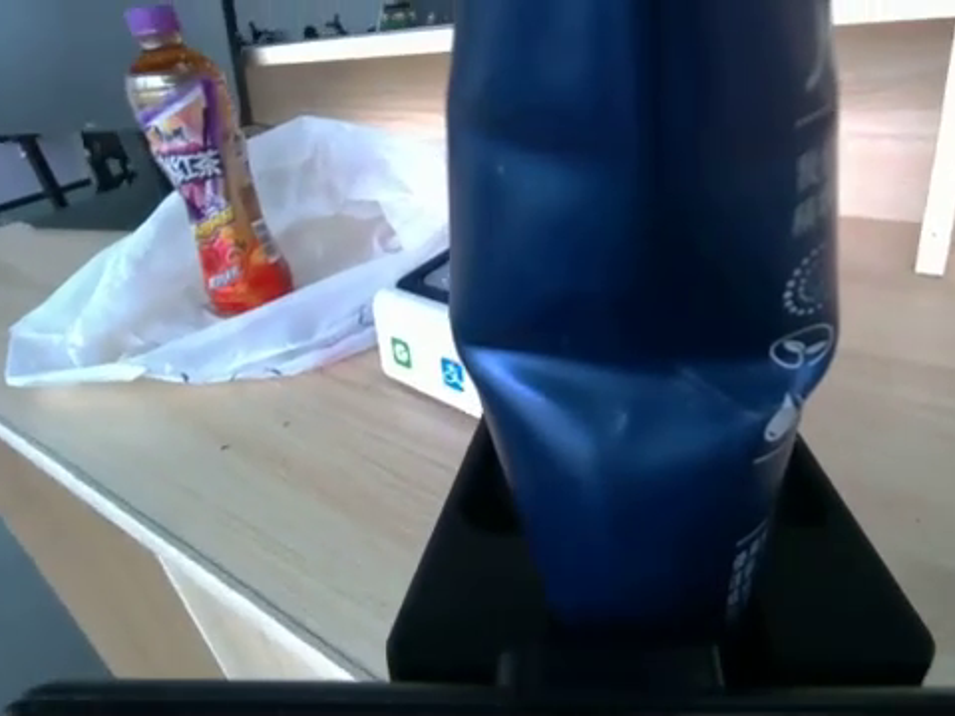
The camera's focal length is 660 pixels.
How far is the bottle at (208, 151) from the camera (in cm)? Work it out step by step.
Actual size ≈ 5.8 cm
Edges: (163, 170), (242, 138)
Size in pixels = √((242 − 163)² + (170 − 138)²) = 85 px
Depth = focal length × actual size ÷ size in pixels = 660 × 5.8 ÷ 85 = 45.0 cm
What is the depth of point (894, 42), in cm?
47.1
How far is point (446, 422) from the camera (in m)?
0.358
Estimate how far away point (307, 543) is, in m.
0.296
